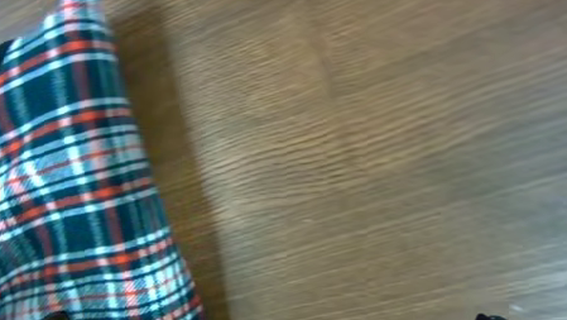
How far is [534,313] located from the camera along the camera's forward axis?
212 millimetres

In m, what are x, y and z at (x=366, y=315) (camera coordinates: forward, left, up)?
(0.229, -0.048, -0.089)

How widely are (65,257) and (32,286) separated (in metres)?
0.034

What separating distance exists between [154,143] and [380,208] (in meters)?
0.136

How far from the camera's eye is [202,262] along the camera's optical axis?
0.245 metres

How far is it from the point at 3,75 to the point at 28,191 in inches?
2.46

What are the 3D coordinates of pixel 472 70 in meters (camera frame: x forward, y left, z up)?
(0.209, -0.096, 0.045)

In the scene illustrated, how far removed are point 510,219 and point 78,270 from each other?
0.232 metres

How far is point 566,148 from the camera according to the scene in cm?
20.3

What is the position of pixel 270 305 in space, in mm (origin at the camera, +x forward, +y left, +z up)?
(239, 7, -86)

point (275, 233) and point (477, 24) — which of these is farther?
point (275, 233)

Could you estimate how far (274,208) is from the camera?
0.768 feet

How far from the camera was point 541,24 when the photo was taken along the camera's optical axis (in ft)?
0.663

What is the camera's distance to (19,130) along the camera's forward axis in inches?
8.61

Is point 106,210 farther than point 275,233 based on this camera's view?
No

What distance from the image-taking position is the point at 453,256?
0.713ft

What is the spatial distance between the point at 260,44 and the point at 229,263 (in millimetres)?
127

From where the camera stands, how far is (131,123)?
0.221m

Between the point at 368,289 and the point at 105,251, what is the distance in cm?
14.5

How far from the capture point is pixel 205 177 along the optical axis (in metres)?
0.240
